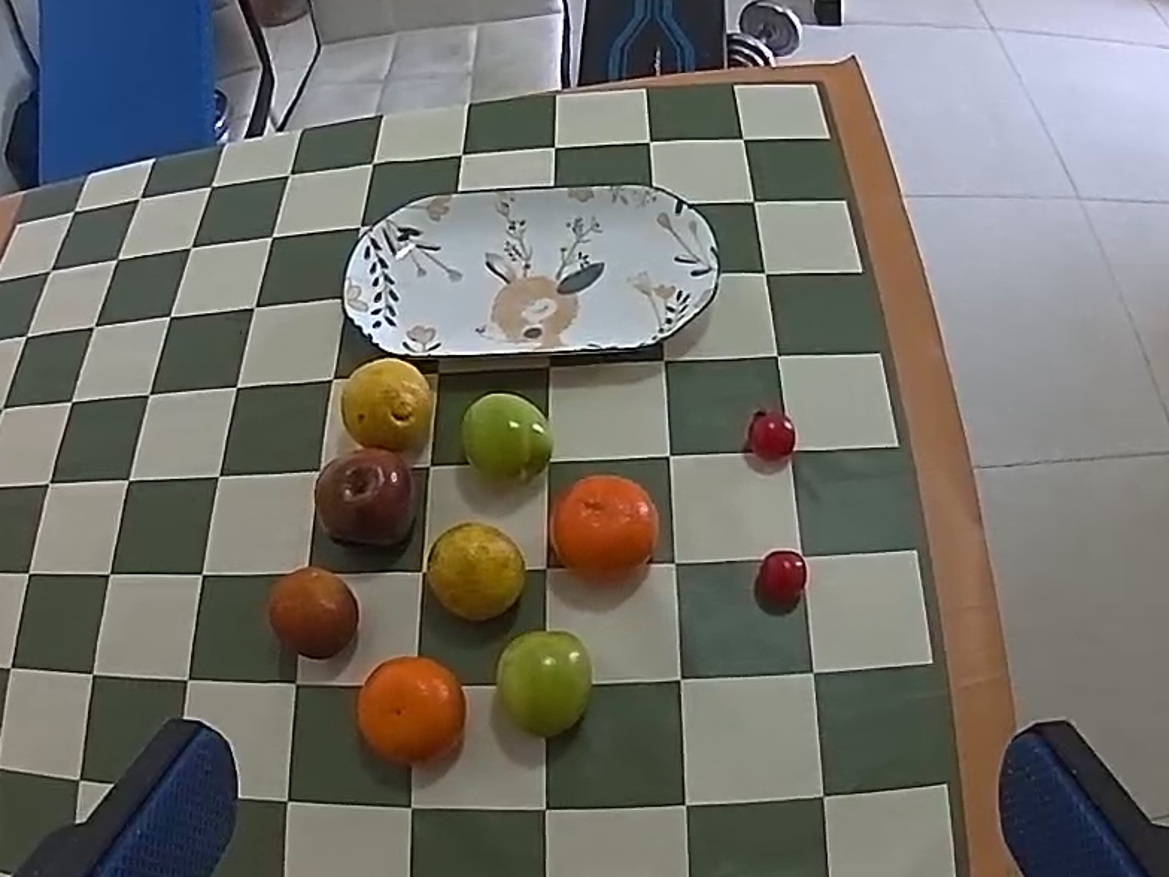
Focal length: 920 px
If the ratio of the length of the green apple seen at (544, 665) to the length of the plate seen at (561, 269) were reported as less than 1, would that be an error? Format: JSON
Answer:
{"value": "no"}
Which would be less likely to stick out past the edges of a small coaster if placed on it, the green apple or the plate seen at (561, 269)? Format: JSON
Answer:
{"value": "the green apple"}
